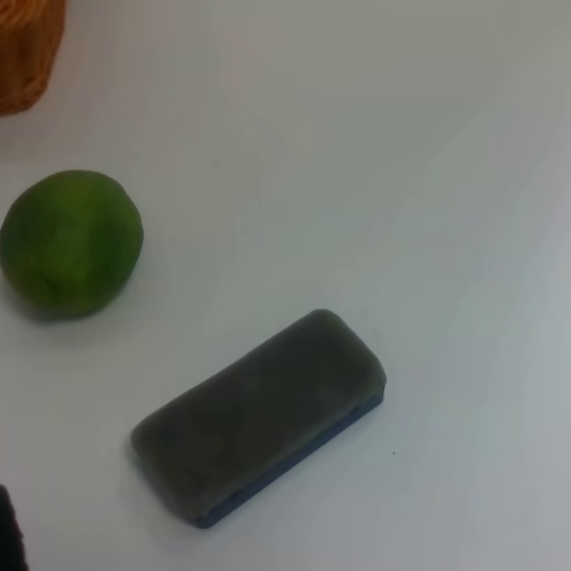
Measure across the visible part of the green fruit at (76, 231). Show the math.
Real span: about 6.2 cm
Edges: (28, 299), (114, 180)
Span in the image = sqrt((114 - 28)^2 + (299 - 180)^2) = 147 px
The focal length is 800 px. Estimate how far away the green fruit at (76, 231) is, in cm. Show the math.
Distance from the camera = focal length * real span / span in the image = 800 * 6.2 / 147 = 33.7 cm
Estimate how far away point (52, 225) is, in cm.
32.7
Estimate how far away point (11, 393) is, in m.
0.34
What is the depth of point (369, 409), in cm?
33.5
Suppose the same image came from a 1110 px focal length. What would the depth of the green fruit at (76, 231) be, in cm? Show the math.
Distance from the camera = focal length * real span / span in the image = 1110 * 6.2 / 147 = 46.8 cm
